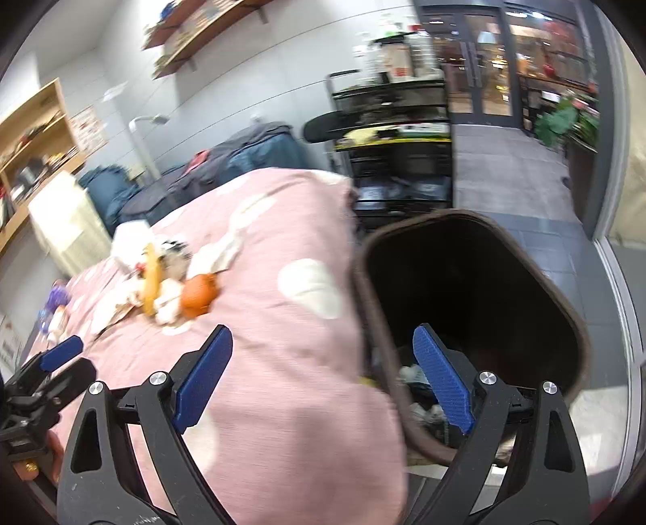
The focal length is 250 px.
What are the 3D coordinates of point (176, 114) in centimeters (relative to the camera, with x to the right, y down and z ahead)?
(-121.2, -121.1, 151.2)

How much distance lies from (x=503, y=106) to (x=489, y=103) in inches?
9.56

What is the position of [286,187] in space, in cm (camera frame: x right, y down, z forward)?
(-6.2, -12.0, 39.0)

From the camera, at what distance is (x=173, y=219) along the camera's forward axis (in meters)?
0.517

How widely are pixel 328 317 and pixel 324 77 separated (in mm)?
1236

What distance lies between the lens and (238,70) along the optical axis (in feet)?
3.600

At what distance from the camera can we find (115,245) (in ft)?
1.154

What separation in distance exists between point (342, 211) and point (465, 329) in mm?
329

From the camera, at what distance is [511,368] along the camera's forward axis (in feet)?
0.876

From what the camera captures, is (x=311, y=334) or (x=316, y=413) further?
(x=311, y=334)

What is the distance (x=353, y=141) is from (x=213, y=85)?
1328mm

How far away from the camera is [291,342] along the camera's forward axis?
16.7cm

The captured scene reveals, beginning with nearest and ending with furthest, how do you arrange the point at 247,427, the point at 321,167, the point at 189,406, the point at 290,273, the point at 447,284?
the point at 189,406
the point at 247,427
the point at 290,273
the point at 447,284
the point at 321,167

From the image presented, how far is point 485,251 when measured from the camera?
0.985 feet

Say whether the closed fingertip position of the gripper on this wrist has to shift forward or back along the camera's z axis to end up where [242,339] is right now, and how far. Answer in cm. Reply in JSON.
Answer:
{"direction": "forward", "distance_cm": 4.4}

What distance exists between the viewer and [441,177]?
69.1cm

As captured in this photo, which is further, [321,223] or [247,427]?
[321,223]

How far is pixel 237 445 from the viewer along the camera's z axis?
0.114 meters

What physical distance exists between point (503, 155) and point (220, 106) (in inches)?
109.13

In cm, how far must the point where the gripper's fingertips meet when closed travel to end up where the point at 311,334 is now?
5.4

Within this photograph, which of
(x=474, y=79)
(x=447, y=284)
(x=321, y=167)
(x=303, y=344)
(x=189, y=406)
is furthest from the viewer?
(x=474, y=79)

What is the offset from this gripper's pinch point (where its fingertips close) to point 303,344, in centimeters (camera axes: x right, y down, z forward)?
(-1.6, 2.2, 3.9)

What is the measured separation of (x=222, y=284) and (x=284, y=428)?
21.2 cm

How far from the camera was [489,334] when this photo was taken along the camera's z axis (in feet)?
1.096

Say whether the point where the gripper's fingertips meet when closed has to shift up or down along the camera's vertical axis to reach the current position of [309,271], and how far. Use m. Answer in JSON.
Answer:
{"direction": "up", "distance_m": 0.026}

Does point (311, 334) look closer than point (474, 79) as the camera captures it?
Yes

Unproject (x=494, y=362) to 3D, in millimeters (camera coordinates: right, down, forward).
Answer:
(288, 171, 321)
